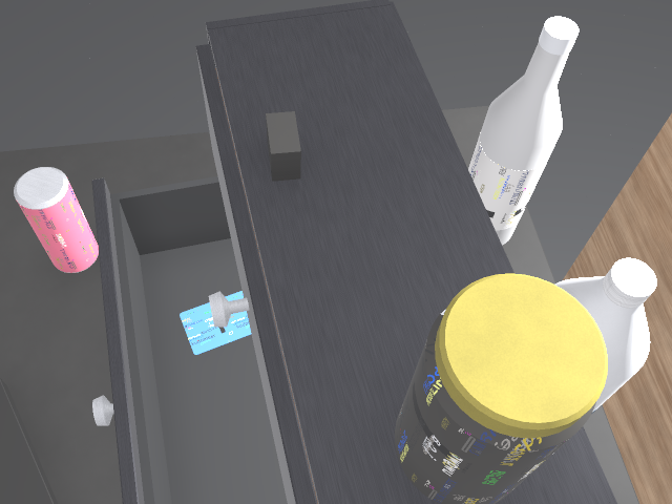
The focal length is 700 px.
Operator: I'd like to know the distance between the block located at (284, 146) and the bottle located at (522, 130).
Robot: 29.7 cm
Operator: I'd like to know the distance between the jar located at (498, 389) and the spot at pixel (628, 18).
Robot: 256.0 cm
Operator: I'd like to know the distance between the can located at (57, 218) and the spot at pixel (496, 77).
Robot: 185.4 cm
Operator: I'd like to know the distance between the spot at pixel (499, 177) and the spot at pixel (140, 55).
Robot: 182.1 cm
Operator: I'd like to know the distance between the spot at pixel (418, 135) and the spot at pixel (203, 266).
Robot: 36.0 cm
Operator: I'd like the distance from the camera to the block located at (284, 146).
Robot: 47.6 cm
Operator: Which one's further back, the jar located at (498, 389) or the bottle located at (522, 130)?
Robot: the bottle
